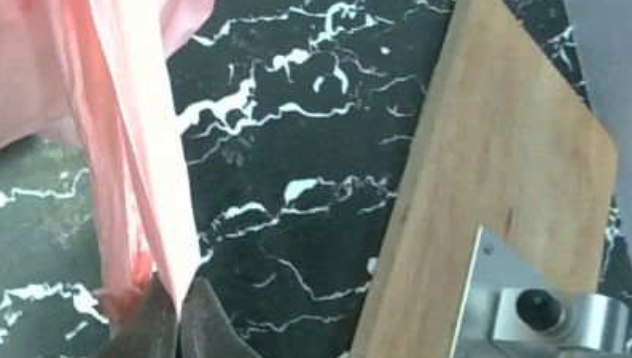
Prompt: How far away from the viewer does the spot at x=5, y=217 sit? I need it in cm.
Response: 25.9 cm.

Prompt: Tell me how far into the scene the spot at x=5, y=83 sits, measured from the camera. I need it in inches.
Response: 7.6 in.

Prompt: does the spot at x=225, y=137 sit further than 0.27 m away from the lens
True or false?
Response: True.

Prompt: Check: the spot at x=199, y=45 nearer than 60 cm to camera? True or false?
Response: True.

